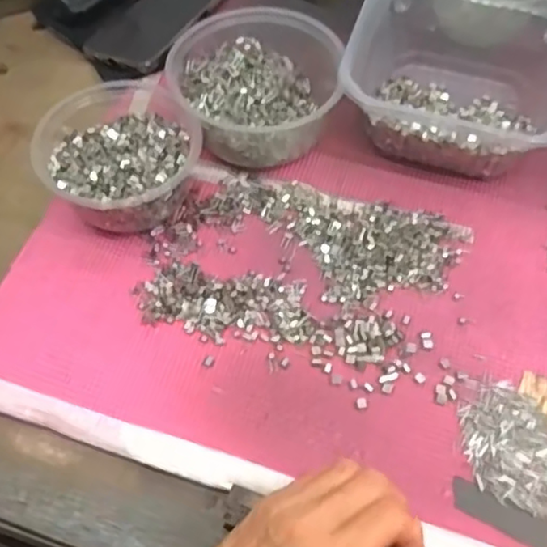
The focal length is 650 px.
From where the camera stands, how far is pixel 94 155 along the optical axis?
18.26 inches

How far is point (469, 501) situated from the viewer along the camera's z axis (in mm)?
381

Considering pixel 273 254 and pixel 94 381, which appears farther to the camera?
pixel 273 254

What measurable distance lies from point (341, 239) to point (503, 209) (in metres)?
0.133

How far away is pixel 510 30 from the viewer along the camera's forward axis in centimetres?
60.7

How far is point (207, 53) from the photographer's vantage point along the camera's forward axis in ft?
1.698

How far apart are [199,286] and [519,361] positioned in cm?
22.6

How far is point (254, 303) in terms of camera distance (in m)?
0.449

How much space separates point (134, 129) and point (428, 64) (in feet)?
0.903

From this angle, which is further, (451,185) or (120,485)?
(451,185)

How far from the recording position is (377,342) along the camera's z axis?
43.4 cm

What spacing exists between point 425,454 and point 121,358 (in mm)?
207

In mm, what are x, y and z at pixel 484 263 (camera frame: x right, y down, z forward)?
(155, -7, 471)

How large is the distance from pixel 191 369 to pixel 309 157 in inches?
7.80

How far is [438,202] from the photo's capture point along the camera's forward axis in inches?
19.71

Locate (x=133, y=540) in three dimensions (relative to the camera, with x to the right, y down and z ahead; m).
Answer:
(-0.083, 0.159, 0.382)

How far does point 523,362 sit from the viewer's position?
0.428 meters

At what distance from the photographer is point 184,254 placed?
47.7 centimetres

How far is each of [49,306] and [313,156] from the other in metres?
0.230

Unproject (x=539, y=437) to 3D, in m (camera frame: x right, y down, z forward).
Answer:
(0.167, 0.103, 0.398)

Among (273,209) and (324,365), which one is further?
(273,209)
